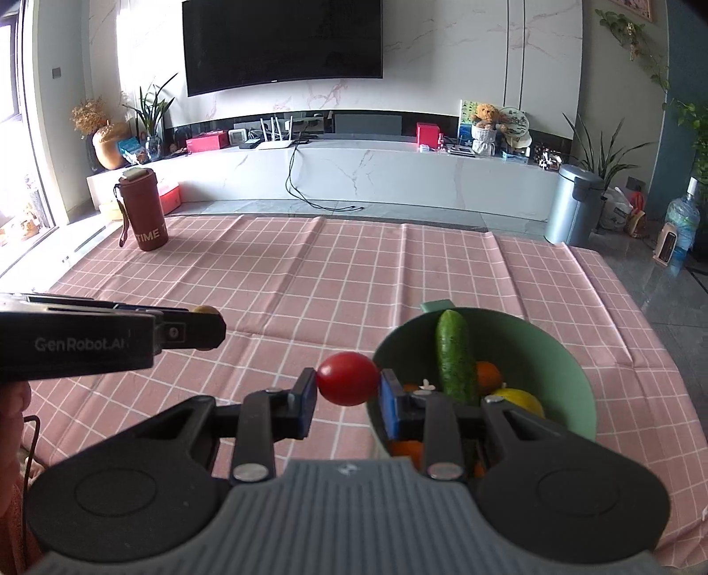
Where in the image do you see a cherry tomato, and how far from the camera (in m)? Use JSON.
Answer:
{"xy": [348, 385], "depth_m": 0.135}

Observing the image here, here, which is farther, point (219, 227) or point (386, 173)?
point (386, 173)

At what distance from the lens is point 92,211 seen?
6.754 feet

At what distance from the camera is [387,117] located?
1766 millimetres

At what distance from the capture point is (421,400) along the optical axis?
9.8cm

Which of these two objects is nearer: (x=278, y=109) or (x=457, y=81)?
(x=457, y=81)

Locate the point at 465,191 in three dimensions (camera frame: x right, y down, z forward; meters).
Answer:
(0.636, -0.582, 1.680)

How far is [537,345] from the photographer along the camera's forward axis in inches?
11.23

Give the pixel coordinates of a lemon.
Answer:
[520,398]

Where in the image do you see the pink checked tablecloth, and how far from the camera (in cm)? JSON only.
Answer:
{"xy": [310, 274], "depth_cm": 50.9}

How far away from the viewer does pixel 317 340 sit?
0.394 metres

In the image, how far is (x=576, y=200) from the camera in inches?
49.19

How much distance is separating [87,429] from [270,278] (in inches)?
13.55

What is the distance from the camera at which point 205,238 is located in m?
0.622

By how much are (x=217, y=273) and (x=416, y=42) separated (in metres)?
1.740

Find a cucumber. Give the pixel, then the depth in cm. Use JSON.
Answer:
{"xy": [454, 354], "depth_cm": 27.7}

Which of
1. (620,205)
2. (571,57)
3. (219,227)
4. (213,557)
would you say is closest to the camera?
(213,557)

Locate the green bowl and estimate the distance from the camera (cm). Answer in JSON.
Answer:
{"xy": [571, 376], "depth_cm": 24.9}

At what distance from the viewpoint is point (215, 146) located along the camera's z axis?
6.083 ft

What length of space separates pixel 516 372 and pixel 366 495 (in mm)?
311

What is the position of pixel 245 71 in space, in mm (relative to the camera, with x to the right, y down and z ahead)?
(-606, -1324, 1541)

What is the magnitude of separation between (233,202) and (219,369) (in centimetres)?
175.6
